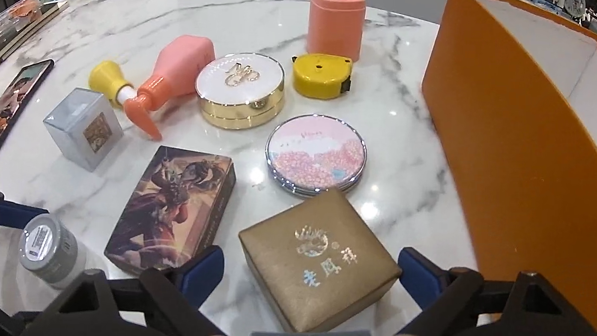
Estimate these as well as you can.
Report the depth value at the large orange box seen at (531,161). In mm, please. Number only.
136
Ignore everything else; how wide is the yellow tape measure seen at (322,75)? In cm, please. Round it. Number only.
5
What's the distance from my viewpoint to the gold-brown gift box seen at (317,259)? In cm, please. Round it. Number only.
14
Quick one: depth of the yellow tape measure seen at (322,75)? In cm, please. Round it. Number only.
27
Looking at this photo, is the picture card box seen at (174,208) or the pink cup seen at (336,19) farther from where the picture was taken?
pink cup
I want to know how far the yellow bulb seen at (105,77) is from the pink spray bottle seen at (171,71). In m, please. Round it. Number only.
0.08
